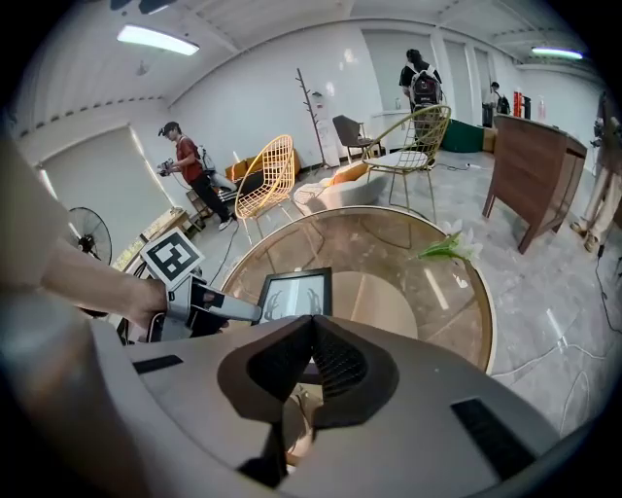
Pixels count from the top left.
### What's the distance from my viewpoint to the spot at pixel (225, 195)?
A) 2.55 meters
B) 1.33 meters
A)

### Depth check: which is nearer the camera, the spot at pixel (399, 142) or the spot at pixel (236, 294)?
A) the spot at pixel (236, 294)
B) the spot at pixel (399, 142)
A)

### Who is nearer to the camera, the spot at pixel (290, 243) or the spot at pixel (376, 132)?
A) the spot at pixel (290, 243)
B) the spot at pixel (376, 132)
A)

